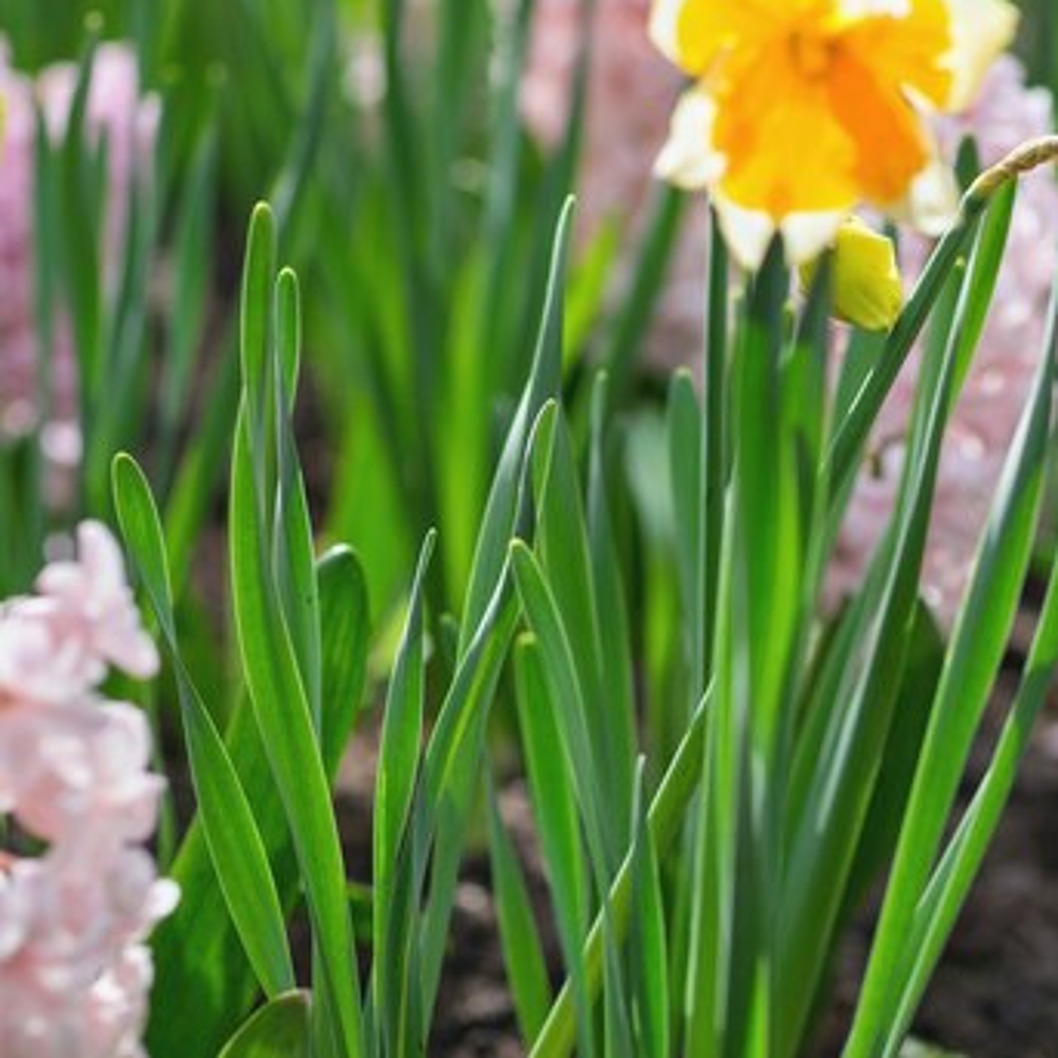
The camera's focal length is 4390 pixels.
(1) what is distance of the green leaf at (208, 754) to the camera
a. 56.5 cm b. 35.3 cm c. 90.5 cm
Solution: c
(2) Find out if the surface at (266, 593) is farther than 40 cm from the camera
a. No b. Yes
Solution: b
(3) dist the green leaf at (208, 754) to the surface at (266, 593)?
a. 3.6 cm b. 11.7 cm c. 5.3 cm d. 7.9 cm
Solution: a
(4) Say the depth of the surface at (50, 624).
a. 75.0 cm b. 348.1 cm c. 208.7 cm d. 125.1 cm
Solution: a
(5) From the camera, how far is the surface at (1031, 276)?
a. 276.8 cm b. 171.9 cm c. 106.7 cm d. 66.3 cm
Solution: c
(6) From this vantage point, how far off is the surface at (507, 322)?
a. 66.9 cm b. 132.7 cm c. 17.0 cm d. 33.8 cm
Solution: b
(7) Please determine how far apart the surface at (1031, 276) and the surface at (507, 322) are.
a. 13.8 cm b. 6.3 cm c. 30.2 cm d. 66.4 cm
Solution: c
